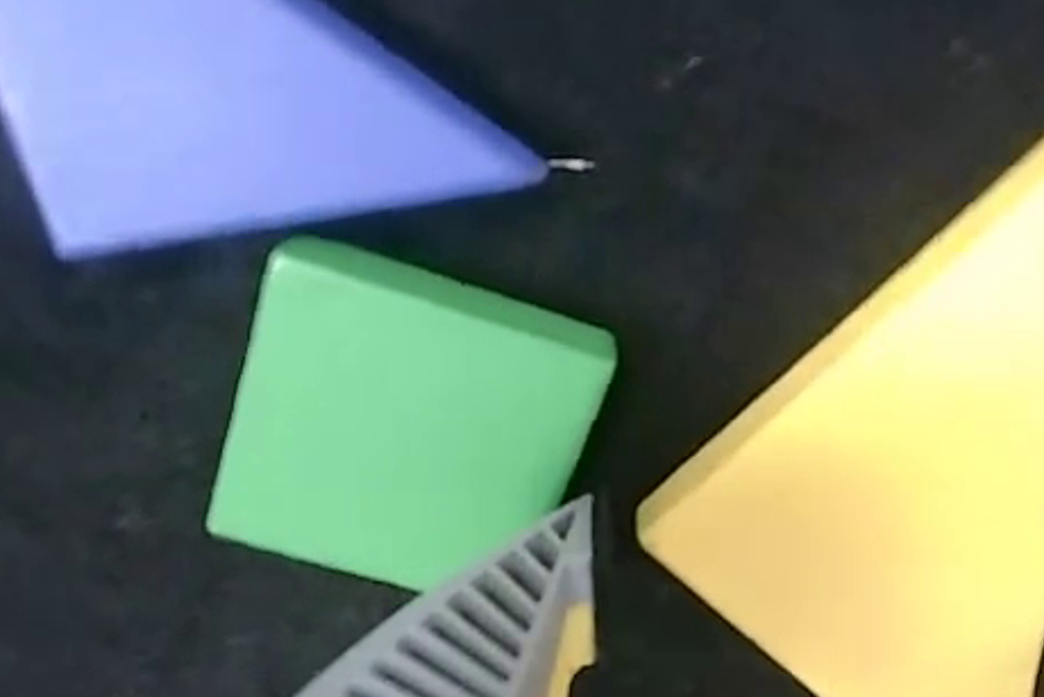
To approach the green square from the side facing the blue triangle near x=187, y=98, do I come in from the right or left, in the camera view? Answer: left
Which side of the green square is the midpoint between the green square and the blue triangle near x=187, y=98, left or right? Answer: left
